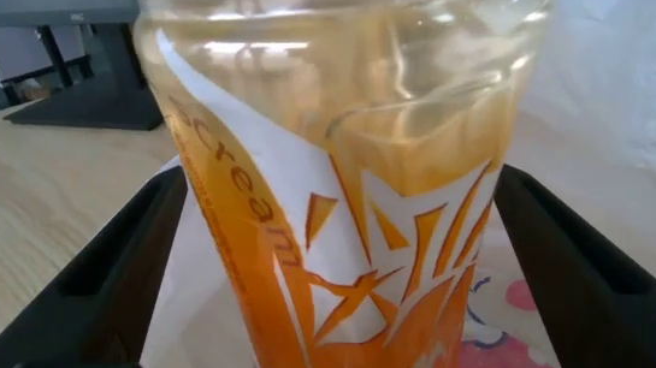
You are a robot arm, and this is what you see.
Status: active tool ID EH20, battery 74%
### From where this photo was taken, how far away is the point at column 639, row 85? Give it in inches. Number only.
13.2

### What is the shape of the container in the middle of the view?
It is round and tapers, getting narrower toward the bottom.

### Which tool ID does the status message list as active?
EH20

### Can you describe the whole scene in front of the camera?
A clear plastic cup with a white printed design and an orange drink inside stands in the middle, between two black gripper fingers. Behind it are a pale, crinkled white material and a light wooden surface. A dark stand sits on the wood at the upper left, and there is a pink and blue pattern at the lower right.

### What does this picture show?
It shows a close-up of a clear cup with white graphics and an orange drink, positioned between two black gripper fingers.

